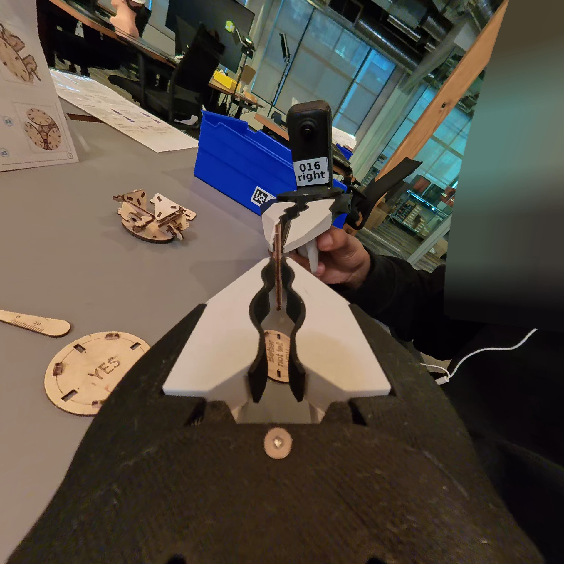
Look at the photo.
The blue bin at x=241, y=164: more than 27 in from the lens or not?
No
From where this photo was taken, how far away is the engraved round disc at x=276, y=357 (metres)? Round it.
0.21
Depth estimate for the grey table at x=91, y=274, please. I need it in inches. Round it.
7
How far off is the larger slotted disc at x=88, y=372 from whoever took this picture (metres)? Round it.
0.14
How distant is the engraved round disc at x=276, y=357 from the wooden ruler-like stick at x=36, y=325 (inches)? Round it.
6
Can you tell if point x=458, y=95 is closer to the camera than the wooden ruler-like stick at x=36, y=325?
No
